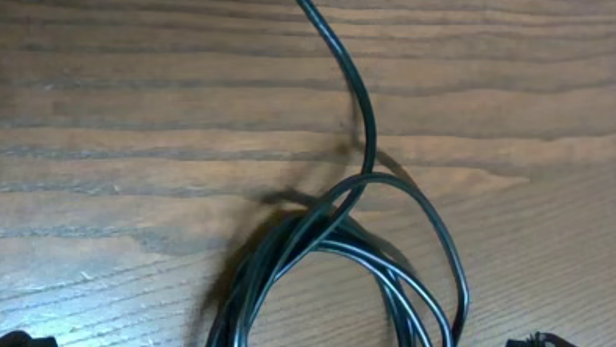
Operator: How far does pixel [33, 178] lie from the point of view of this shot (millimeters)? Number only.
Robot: 160
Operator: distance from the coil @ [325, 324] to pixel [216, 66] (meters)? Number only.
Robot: 0.12
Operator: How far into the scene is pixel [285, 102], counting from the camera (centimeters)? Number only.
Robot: 20
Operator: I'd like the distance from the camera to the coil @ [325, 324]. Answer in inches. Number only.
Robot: 9
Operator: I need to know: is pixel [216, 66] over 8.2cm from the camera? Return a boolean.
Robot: true
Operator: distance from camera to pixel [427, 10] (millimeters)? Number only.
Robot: 238
